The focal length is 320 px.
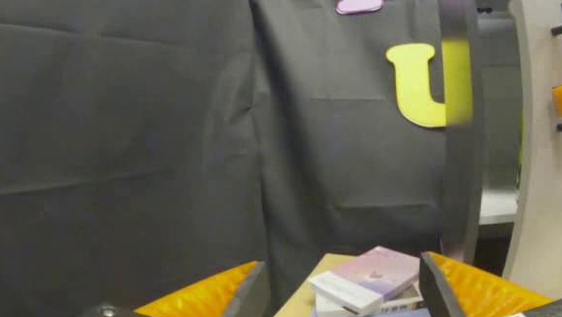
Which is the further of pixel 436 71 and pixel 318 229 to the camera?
pixel 318 229

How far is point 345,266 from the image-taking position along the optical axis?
709mm

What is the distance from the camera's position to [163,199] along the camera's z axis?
35.25 inches

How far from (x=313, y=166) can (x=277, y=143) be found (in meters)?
0.17

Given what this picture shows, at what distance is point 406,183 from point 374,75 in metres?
0.44

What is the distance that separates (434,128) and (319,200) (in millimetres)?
500

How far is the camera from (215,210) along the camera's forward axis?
3.392 feet

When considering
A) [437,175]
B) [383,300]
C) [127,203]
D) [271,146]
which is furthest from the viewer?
[271,146]

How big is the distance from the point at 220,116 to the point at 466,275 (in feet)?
3.32

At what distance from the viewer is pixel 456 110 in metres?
0.43

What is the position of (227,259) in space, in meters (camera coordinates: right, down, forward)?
(-0.201, 0.417, 1.067)

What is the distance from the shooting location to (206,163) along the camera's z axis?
1.01 meters

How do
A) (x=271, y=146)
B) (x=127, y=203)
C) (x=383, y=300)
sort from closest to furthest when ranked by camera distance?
(x=383, y=300) → (x=127, y=203) → (x=271, y=146)

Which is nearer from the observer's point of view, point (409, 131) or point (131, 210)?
point (131, 210)

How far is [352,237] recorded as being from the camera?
112.2 centimetres

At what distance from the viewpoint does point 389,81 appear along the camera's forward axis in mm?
985

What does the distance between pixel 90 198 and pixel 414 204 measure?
0.99 m

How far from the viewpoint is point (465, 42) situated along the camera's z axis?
12.48 inches

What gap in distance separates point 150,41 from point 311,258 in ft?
3.46

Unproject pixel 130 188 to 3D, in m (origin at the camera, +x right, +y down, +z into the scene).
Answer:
(-0.420, 0.112, 0.805)

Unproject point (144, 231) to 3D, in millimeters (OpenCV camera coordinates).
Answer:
(-403, 257, 841)

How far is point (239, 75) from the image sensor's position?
1.10 meters
